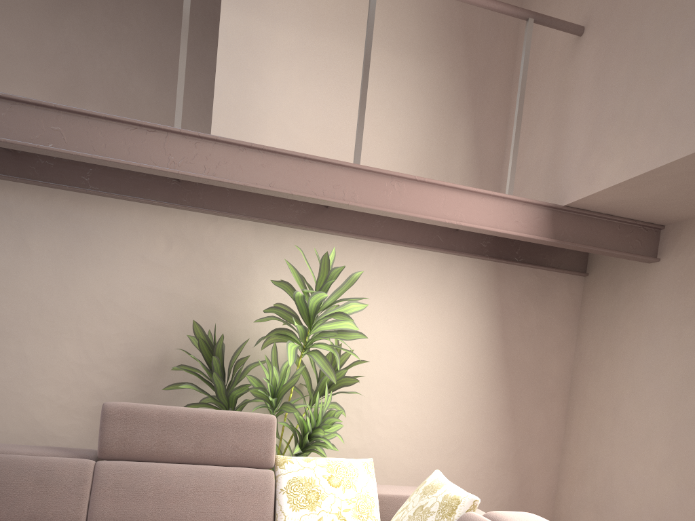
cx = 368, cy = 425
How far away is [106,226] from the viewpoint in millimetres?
3486

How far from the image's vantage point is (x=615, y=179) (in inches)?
119

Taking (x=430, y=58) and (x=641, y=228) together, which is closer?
(x=641, y=228)

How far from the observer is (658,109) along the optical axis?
276cm

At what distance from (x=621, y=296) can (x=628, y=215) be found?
60 centimetres

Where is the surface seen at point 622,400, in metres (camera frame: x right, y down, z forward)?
(1.59, -0.15, 3.86)

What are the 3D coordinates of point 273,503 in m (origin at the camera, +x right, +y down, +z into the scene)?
(-0.44, 0.36, 2.85)

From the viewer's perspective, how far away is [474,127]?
4.10 metres

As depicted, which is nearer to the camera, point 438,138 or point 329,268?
point 329,268

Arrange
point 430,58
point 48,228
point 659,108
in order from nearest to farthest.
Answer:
point 659,108 < point 48,228 < point 430,58

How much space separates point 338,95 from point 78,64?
2553mm

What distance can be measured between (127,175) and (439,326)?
207cm

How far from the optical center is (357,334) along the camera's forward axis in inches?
125

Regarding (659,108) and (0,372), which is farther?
(0,372)

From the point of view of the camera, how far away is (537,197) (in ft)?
12.2

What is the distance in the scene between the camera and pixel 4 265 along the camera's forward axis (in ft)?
11.1

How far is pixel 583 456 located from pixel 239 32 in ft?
11.2

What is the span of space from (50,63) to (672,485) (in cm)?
550

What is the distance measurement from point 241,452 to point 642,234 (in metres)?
2.64

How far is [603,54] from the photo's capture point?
3.19 metres

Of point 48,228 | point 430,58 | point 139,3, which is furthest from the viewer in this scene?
point 139,3

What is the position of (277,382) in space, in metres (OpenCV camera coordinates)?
(-0.46, -0.21, 3.11)

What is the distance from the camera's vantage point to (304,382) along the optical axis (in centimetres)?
389
